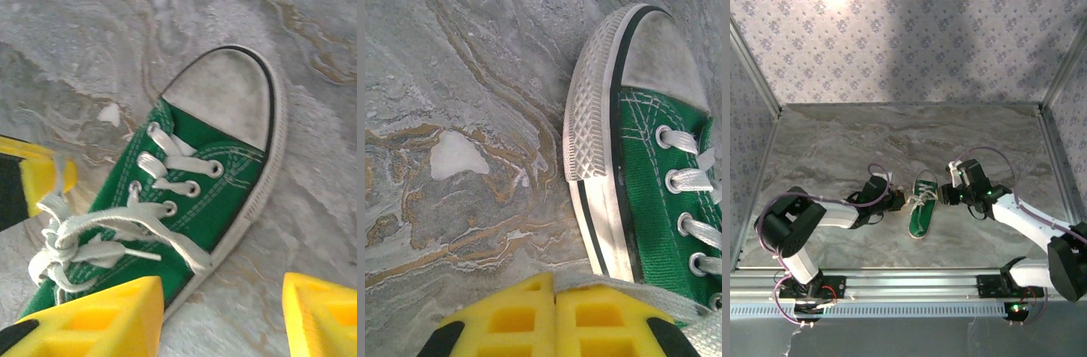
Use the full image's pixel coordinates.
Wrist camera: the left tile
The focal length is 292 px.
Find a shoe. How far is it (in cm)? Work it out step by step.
Position in the image: (204, 179)
Edge pixels: (117, 161), (217, 267)
Size in pixels = √((217 - 117)² + (267 - 161)²) = 146 px
Physical size ≈ 8.5 cm
Distance from the camera = focal length · physical size / size in pixels = 292 · 8.5 / 146 = 17.0 cm
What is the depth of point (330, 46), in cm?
19.5
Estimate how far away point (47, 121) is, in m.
0.244
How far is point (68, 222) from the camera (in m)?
0.131
